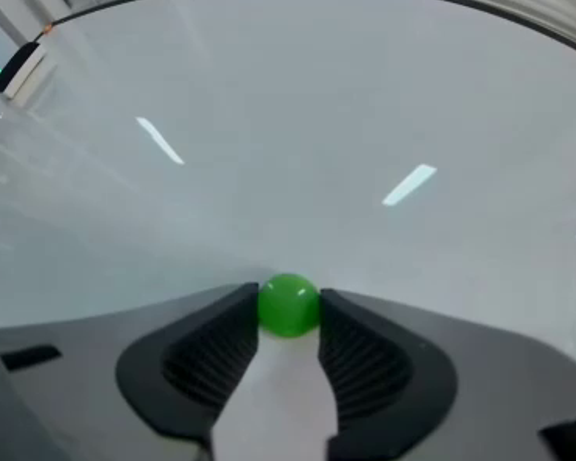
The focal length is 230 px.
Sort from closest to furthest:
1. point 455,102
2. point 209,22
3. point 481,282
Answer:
point 481,282 < point 455,102 < point 209,22

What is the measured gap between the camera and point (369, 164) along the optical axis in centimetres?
13.8

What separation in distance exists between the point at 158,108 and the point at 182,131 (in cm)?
4.2

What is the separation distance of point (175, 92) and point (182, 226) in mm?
120

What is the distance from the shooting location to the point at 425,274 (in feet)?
0.404

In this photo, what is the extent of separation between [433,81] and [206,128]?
18.5 cm

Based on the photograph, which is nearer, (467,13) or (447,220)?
(447,220)

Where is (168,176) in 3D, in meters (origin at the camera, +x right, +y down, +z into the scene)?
(-0.082, -0.034, 0.149)

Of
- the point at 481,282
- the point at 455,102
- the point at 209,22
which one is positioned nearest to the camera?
the point at 481,282

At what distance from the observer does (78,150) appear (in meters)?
0.164

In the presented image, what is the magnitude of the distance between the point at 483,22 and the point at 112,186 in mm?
414

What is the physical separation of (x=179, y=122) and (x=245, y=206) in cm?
9.0

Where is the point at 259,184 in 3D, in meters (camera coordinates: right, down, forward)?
(-0.018, -0.028, 0.142)

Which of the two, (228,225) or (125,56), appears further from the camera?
(125,56)

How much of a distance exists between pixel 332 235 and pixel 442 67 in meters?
0.174

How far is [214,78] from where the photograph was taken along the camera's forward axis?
0.538ft

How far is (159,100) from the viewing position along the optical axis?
0.542 ft

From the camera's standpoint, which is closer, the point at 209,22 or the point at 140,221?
the point at 140,221

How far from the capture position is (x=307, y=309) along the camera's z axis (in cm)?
10.9

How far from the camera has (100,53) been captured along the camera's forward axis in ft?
0.650

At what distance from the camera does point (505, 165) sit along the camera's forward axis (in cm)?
12.7

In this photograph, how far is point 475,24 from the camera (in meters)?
0.154

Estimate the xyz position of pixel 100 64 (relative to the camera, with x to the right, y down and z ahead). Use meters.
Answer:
(-0.234, -0.185, 0.192)
